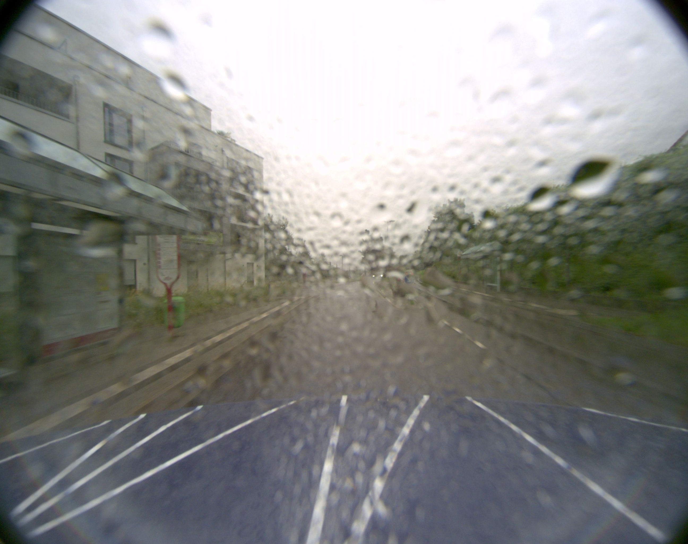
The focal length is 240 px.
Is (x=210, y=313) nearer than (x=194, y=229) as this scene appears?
No

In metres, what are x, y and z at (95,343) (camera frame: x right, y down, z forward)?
(-4.26, 1.17, 4.12)

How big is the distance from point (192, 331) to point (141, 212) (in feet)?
16.0

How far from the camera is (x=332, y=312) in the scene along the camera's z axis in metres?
10.1

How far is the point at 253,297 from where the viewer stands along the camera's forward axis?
1443cm

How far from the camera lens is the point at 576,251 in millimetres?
12382

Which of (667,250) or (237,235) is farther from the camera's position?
(237,235)

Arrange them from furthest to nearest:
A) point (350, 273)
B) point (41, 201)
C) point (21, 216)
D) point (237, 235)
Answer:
1. point (350, 273)
2. point (237, 235)
3. point (21, 216)
4. point (41, 201)

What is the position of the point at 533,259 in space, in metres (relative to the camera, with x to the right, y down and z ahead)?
(12.29, -0.96, 15.77)

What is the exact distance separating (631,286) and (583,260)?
4.64m

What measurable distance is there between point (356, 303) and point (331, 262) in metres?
55.1

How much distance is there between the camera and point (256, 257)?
943 inches

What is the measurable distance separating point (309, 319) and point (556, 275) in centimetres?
1208

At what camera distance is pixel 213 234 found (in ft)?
58.9

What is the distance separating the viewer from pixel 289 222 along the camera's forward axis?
3893 centimetres

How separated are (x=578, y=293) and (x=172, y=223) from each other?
1382 centimetres

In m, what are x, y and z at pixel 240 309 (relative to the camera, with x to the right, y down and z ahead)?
(-4.98, 1.65, 11.50)

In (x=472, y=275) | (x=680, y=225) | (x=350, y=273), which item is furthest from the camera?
(x=350, y=273)

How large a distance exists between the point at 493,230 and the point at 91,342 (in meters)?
25.2

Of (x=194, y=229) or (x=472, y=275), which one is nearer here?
(x=194, y=229)

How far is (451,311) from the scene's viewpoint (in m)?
9.57

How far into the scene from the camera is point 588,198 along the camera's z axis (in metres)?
11.4

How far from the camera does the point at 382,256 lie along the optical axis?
55840 mm
